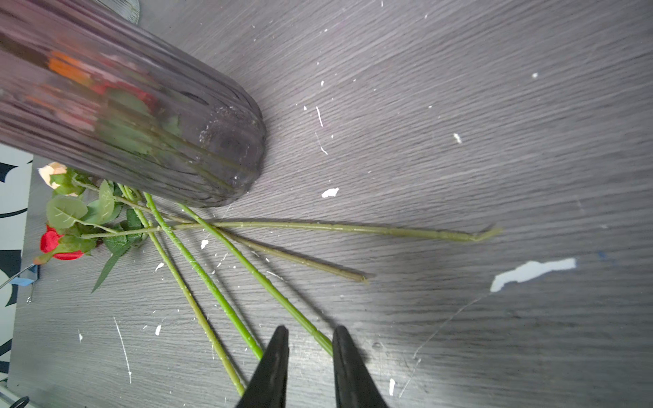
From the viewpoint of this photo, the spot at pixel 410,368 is 0.13 m away.
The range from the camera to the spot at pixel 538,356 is 0.10 m.
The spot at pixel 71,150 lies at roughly 0.12 m from the camera.
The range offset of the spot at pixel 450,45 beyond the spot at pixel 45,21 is 0.04 m.
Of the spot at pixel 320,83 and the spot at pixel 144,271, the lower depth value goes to the spot at pixel 320,83.
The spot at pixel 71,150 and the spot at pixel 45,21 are 0.05 m apart.
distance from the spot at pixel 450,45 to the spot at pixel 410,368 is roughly 0.18 m
